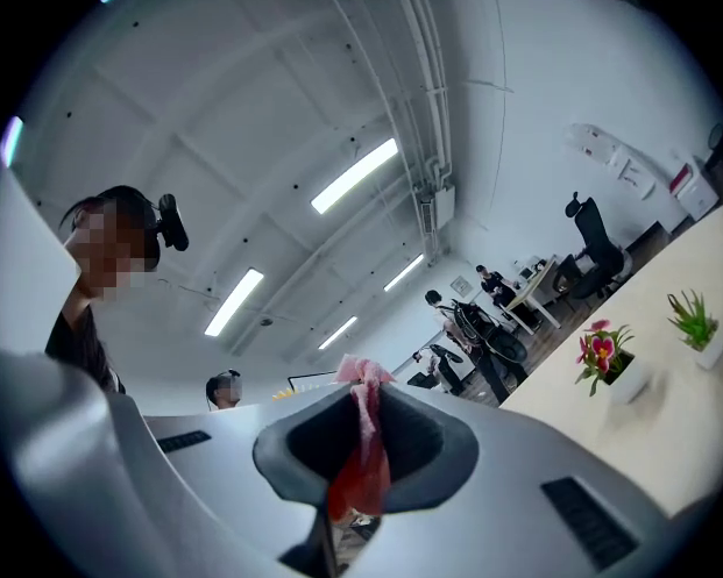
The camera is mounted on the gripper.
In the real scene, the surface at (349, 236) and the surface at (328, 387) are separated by 3.45 m, point to point.
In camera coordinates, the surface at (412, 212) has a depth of 3.85 m.
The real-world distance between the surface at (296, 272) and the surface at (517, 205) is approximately 4.13 m.
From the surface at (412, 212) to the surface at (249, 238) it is 3.40 m.
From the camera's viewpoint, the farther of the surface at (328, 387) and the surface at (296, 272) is the surface at (296, 272).
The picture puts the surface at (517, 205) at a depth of 2.16 m.
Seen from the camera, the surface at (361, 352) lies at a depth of 5.21 m.
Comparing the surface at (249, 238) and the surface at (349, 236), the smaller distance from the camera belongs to the surface at (249, 238).
